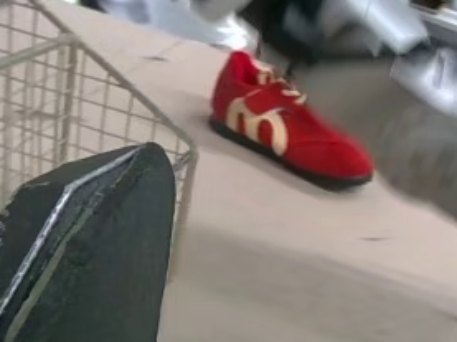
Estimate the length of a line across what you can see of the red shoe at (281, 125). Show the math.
Actual span ≈ 15.1 cm
Endpoints: (216, 82), (366, 182)
Span in pixels = √((366 − 216)² + (182 − 82)²) = 180 px
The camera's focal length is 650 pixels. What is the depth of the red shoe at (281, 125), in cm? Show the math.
Distance from the camera = focal length × actual span / span in pixels = 650 × 15.1 / 180 = 54.5 cm
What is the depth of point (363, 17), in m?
0.251
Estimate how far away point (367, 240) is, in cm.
45.8
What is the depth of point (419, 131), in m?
0.272
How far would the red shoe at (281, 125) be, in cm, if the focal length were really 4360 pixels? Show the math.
Distance from the camera = focal length × actual span / span in pixels = 4360 × 15.1 / 180 = 365.8 cm
